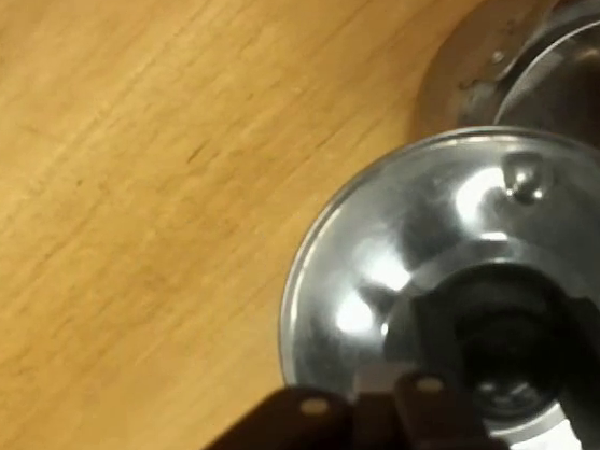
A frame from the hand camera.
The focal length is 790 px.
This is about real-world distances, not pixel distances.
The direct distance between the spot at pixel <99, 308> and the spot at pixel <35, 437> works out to 0.073 metres.
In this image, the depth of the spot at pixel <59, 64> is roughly 0.311 metres.
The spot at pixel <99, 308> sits 0.350 metres from the camera.
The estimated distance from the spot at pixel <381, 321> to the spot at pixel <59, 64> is 0.192 metres.
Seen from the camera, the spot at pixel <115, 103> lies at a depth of 0.319 metres.
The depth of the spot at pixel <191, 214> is 0.340 metres.
